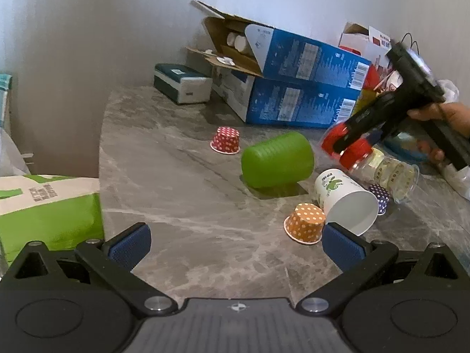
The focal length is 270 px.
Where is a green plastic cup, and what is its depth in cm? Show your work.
Pixel: (277, 160)
Opposite edges: (242, 171), (312, 151)
Span in the image = sqrt((312 - 242)^2 + (171 - 151)^2) = 73 px
Real span: about 9.8 cm
Distance from the camera = focal length * real span / span in the image = 270 * 9.8 / 73 = 36.2 cm
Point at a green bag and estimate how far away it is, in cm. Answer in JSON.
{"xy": [44, 211], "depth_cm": 30.5}
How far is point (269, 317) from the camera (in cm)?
5.5
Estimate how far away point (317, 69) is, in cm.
52.2
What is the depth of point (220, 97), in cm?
64.6
